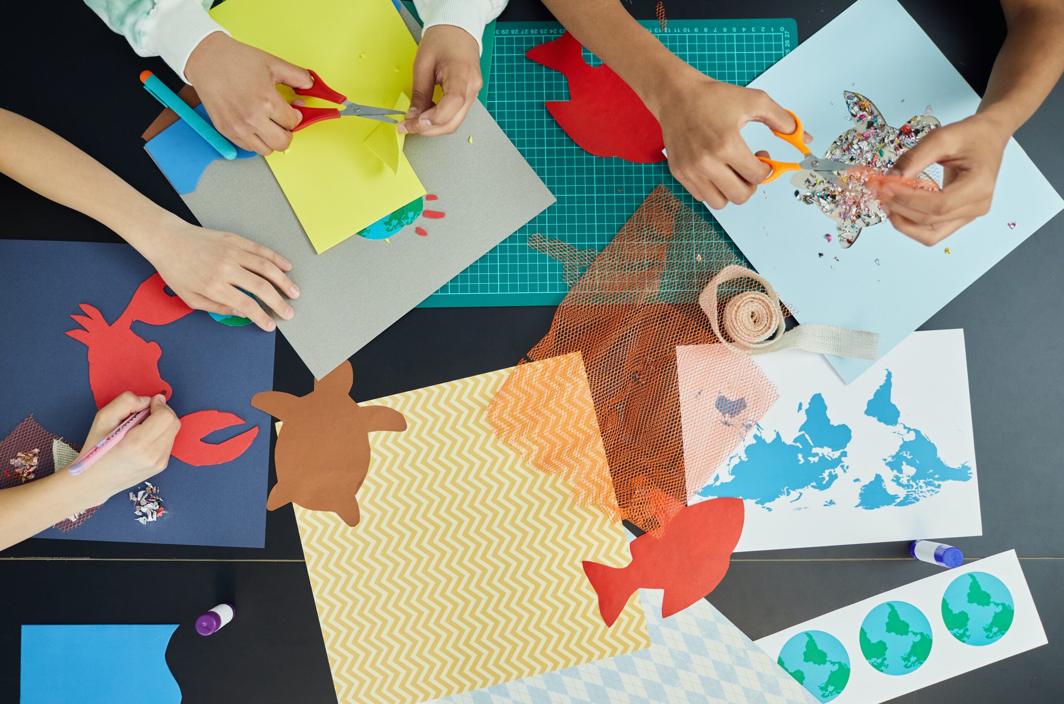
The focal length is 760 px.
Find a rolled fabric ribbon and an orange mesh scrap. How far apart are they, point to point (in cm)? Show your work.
Rolled fabric ribbon: pixel (770, 328), depth ≈ 71.7 cm
Orange mesh scrap: pixel (644, 358), depth ≈ 73.8 cm
Offset across the image ≈ 12.0 cm
Depth offset = 73.8 − 71.7 = 2.1 cm
Total distance = √(offset across the image² + depth offset²) = √(12.0² + 2.1²) = 12.2 cm
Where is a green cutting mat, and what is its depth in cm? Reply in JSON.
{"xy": [580, 169], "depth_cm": 75.2}
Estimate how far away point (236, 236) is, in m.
0.716
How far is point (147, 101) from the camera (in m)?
0.748
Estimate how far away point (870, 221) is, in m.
0.733
